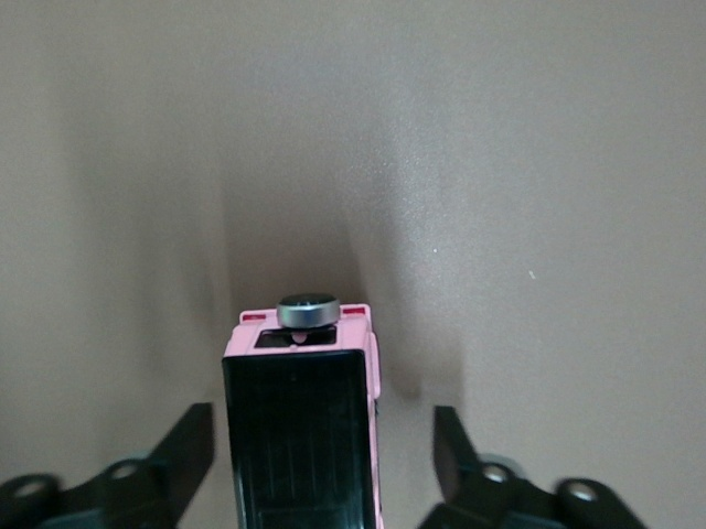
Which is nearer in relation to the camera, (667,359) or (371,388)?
(371,388)

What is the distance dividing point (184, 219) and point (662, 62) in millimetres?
202

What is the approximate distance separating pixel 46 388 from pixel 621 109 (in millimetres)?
262

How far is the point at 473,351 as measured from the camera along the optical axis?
17.9 cm

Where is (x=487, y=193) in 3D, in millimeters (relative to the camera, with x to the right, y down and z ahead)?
(53, -30, 173)

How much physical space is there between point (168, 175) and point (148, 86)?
0.115ft

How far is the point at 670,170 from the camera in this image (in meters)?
0.17

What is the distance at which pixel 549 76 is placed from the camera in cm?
16.9

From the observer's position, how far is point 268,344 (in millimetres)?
129

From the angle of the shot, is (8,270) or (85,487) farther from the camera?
(8,270)

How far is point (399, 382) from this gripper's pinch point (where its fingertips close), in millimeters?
35

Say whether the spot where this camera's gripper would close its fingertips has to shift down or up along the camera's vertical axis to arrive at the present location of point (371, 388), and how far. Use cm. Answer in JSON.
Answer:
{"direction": "up", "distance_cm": 1.8}

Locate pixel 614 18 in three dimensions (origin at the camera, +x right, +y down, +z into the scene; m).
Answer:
(0.103, -0.099, 0.168)

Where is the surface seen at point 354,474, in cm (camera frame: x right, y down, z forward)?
(0.0, 6.1, 12.5)

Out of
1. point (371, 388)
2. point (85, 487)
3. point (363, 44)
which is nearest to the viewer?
point (85, 487)

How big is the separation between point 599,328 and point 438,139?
0.10 m

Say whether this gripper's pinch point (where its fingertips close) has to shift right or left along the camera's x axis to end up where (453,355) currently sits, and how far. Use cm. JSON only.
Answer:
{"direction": "right", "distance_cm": 5.2}

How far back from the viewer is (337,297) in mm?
175

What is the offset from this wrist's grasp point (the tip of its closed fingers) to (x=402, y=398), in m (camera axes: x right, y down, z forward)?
(0.030, -0.004, 0.016)

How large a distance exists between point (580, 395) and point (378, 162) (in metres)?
0.13

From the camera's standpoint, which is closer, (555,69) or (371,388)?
(371,388)

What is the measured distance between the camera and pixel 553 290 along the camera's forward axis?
177mm

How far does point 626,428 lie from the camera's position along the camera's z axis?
0.18 m

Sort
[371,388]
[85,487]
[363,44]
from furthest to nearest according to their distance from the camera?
1. [363,44]
2. [371,388]
3. [85,487]

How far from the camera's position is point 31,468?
0.18 metres

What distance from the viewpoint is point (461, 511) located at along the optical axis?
0.294ft

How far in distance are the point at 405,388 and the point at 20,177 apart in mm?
176
